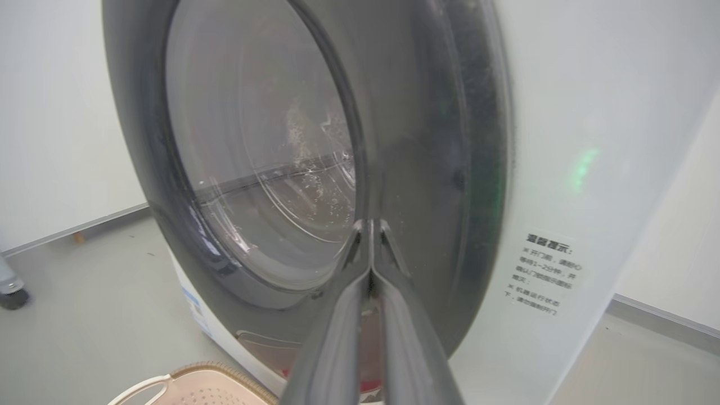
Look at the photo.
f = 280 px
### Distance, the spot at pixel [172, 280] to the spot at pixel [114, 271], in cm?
Best guess: 21.3 cm.

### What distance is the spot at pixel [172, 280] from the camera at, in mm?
I'd estimate 784 mm.

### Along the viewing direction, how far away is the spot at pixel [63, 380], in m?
Its depth is about 0.509 m.

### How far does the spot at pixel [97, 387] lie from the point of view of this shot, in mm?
The camera is 503 mm from the spot at pixel [97, 387].

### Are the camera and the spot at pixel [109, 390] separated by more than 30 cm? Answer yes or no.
Yes

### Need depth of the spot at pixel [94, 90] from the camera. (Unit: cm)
Maybe 83.7 cm.

